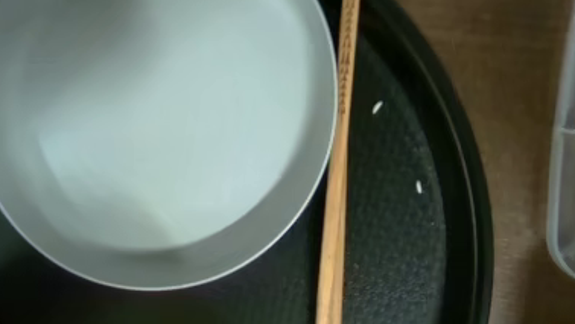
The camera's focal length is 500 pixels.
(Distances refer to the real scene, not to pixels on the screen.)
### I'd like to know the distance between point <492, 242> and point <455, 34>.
About 10.4 cm.

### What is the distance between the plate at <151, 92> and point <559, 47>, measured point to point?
About 20.5 cm.

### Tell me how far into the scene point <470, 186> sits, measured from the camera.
About 22.9 cm.

